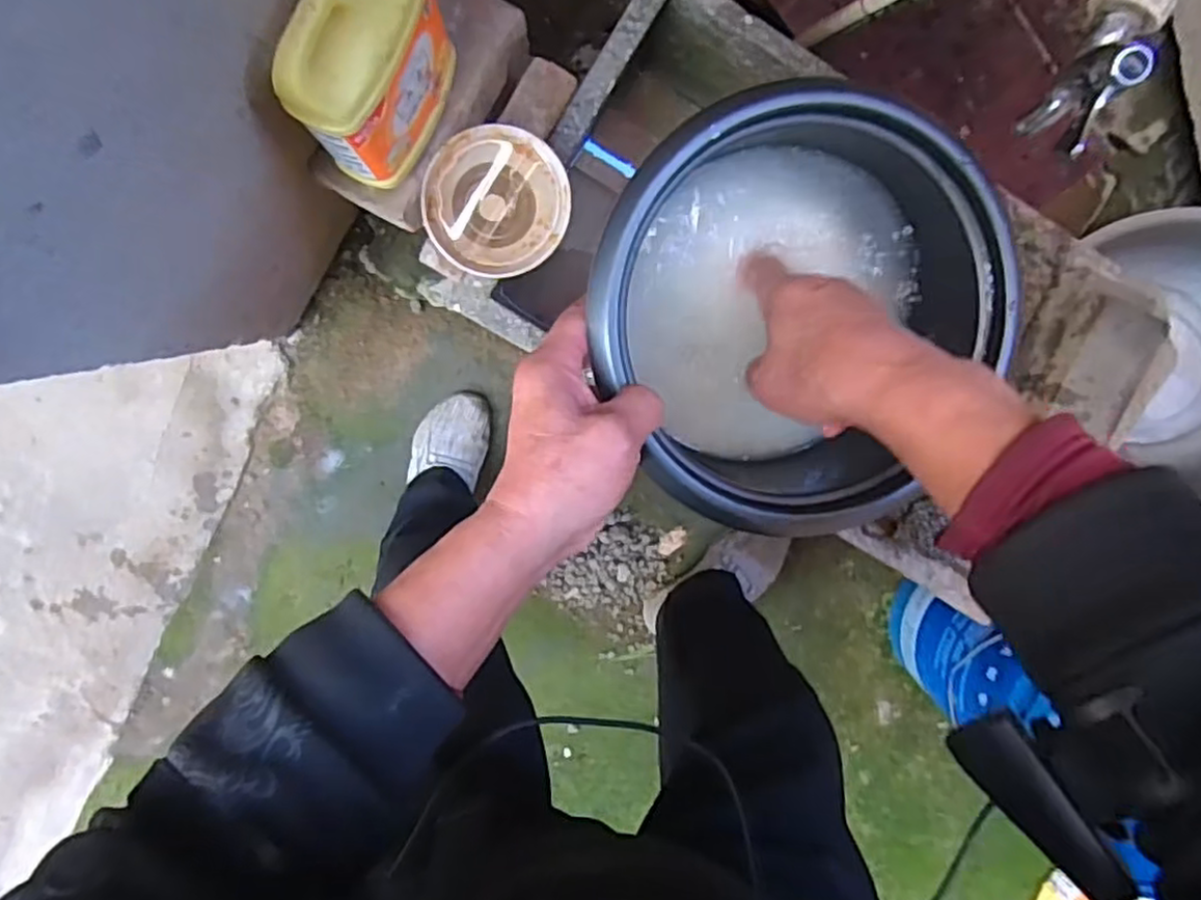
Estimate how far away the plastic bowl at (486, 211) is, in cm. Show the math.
Edge pixels: (495, 124), (495, 280)
Real span ~ 15.5 cm
Span in pixels = 280 - 124 = 156 px
Focal length ~ 730 px
Distance from the camera = focal length * real span / span in pixels = 730 * 15.5 / 156 = 72.5 cm
